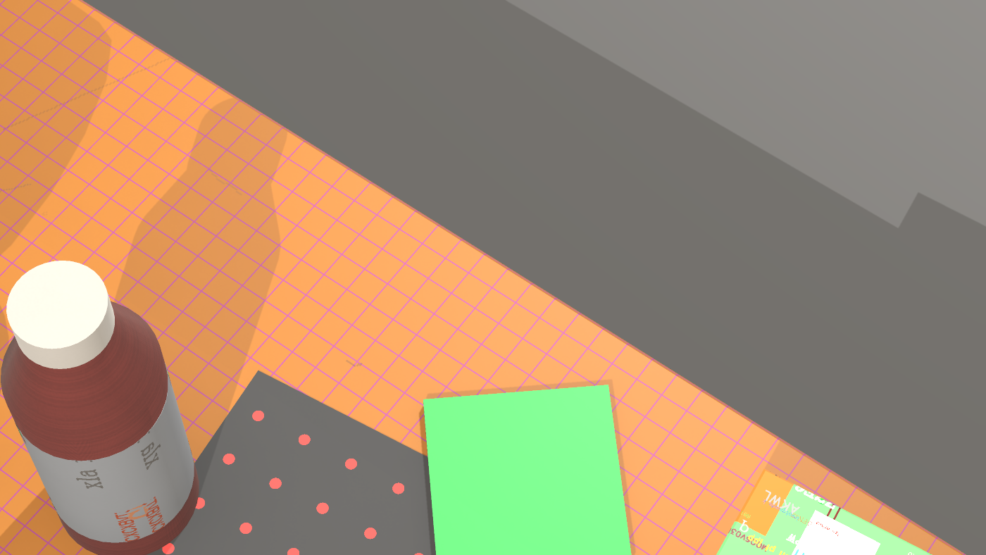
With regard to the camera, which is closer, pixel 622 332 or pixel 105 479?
pixel 105 479

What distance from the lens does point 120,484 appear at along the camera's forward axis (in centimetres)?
64.5

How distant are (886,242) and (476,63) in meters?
0.283

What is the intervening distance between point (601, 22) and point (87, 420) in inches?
21.81

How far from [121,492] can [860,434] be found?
0.709m

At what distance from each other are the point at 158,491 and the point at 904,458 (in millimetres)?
694

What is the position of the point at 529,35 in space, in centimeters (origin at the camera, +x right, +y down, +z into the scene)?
(2.1, -14.1, 115.4)

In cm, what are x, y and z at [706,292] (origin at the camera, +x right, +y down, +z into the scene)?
(13.5, 1.0, 125.0)

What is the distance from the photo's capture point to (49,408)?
0.607 meters

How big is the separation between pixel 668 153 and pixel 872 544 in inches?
21.85

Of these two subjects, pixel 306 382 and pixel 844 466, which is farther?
pixel 844 466

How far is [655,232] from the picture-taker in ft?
4.047

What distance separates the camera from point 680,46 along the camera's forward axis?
1.068m

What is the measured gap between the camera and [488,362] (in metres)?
0.738

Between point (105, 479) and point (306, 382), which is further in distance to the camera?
point (306, 382)

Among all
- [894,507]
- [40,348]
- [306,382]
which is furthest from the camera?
[894,507]

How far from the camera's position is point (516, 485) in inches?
27.89

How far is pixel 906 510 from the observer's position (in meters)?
1.302

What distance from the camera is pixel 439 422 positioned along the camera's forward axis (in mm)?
720

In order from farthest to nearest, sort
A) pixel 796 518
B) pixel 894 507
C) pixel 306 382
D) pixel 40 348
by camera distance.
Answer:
pixel 894 507
pixel 306 382
pixel 796 518
pixel 40 348

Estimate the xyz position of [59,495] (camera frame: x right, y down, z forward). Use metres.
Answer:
(-0.144, 0.072, 0.660)

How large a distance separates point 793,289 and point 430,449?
0.511m

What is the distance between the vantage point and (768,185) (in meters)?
1.116
